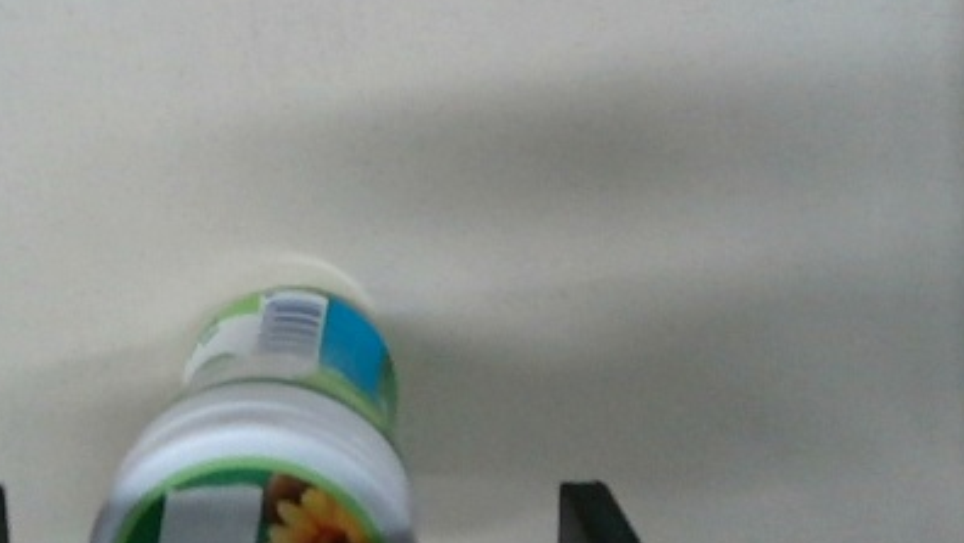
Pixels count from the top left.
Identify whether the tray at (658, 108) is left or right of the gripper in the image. Right.
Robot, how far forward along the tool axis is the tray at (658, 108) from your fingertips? 7.3 cm.
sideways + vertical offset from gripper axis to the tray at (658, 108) 8.2 cm to the right, then 5.9 cm up.
